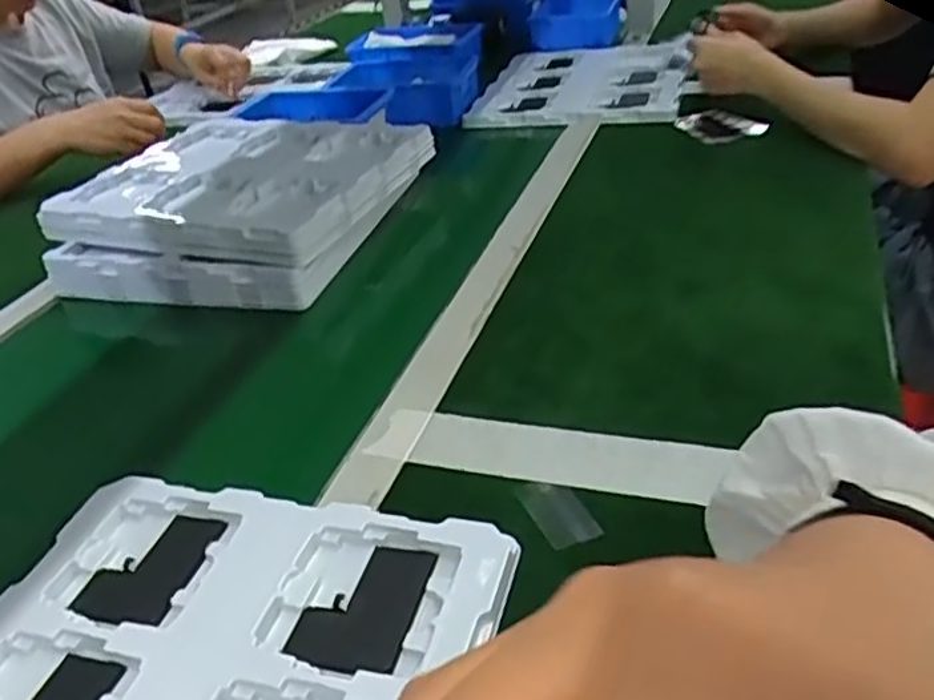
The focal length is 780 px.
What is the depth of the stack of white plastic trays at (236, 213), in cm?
83.4
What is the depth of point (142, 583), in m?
0.459
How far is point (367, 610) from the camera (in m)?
0.415
